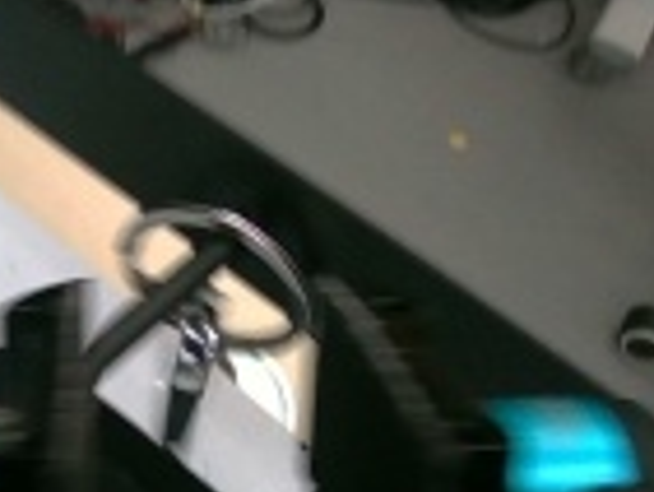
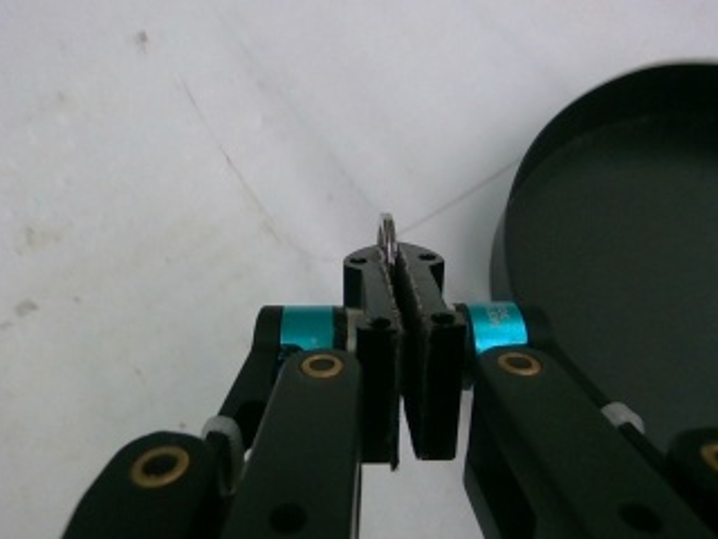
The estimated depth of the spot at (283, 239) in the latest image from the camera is 19 cm.
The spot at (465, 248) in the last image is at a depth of 19 cm.
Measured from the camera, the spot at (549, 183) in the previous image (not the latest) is 146 cm away.
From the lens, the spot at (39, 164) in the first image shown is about 37 cm away.
